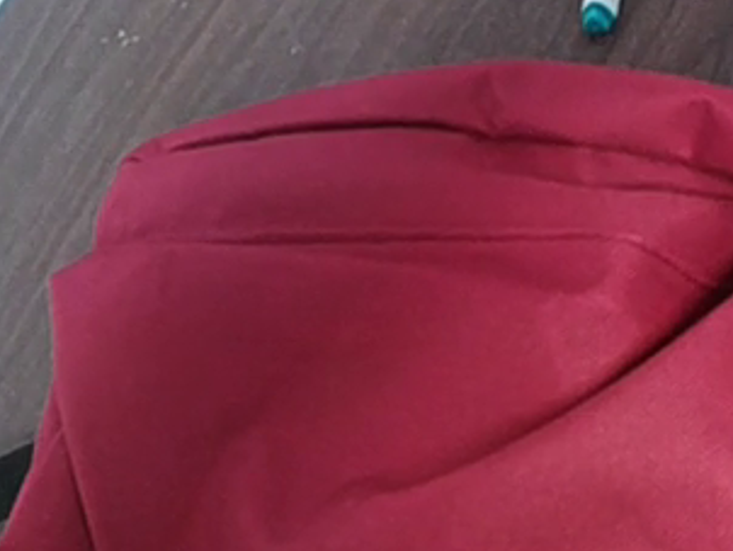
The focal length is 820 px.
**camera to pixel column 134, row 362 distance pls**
21.3 cm, roughly.

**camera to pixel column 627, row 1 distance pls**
29.2 cm, roughly.

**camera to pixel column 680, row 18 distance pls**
28.0 cm, roughly.

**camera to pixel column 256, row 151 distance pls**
23.7 cm, roughly.

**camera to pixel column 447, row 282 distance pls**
19.1 cm, roughly.

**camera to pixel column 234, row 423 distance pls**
20.0 cm, roughly.

